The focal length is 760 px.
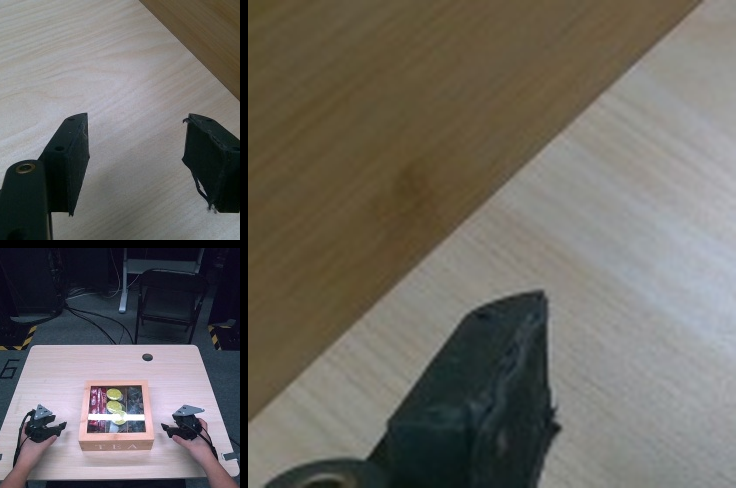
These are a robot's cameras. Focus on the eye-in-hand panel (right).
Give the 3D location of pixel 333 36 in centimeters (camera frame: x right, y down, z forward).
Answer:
(-2.0, -2.7, 10.9)

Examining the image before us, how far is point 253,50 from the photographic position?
10.2 centimetres

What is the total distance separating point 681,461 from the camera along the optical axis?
0.401ft

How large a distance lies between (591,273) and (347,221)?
4.5cm

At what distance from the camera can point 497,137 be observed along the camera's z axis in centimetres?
14.9

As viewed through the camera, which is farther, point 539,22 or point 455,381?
point 539,22

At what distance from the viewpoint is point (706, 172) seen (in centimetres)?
15.3

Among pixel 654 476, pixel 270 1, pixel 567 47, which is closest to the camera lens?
pixel 270 1

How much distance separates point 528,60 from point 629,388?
62mm

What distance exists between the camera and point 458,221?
6.05 inches

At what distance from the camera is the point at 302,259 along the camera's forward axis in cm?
12.8

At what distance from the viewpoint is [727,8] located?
0.579ft

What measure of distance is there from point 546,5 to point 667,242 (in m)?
0.05

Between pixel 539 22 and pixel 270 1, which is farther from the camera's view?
pixel 539 22

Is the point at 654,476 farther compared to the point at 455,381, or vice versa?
the point at 654,476

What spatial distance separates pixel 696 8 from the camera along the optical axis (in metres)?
0.18

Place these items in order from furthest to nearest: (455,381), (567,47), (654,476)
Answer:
(567,47), (654,476), (455,381)

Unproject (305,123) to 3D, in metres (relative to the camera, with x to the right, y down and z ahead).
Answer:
(-0.024, -0.016, 0.114)

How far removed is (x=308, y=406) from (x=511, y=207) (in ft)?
0.17

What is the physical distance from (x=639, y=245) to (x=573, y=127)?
33 mm

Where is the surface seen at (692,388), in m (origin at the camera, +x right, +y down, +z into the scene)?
(0.035, 0.026, 0.129)

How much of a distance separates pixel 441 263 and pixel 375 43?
0.162 ft

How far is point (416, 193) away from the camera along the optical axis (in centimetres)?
14.0
